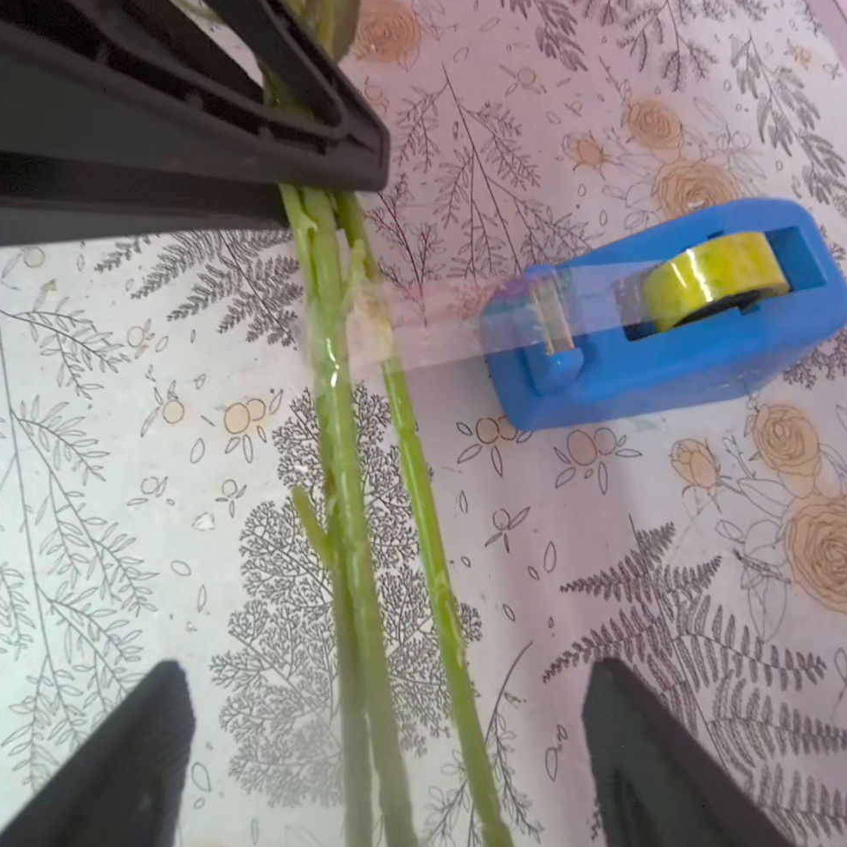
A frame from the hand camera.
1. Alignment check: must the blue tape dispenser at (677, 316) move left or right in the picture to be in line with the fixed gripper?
Left.
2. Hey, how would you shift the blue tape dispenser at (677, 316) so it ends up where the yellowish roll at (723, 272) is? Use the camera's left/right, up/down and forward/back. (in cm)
1.1 centimeters to the right; 1.2 centimeters up; 0.8 centimeters back.
